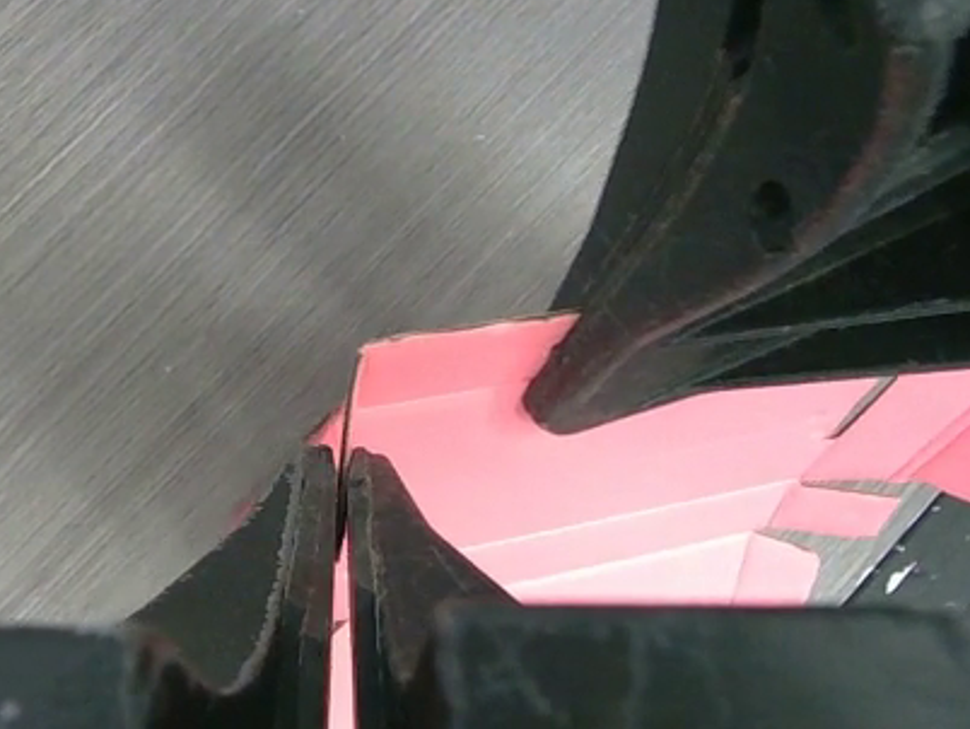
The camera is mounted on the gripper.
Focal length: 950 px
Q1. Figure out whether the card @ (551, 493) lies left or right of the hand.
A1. right

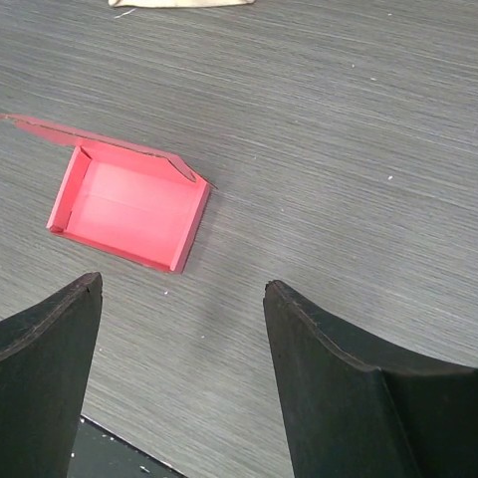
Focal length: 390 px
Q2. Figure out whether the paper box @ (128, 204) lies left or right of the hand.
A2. left

